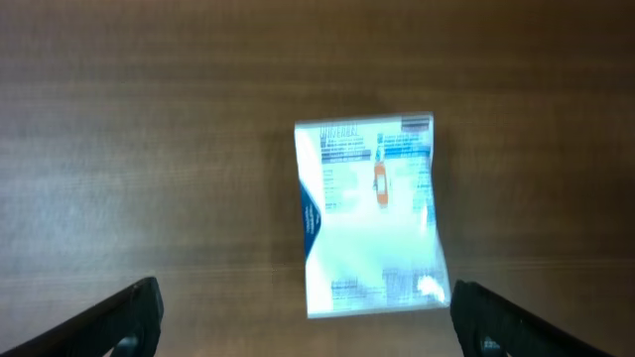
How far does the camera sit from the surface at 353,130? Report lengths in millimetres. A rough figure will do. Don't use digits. One hundred eighty-three millimetres.
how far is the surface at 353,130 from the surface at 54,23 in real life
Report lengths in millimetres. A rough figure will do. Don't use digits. Two hundred thirty millimetres.
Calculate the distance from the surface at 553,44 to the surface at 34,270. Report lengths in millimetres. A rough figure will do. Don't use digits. Three hundred ninety-nine millimetres.
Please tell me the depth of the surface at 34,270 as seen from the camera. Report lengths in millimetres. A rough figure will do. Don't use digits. Two hundred nine millimetres.
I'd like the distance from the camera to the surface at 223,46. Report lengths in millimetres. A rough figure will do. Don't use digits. Two hundred thirty-one millimetres.
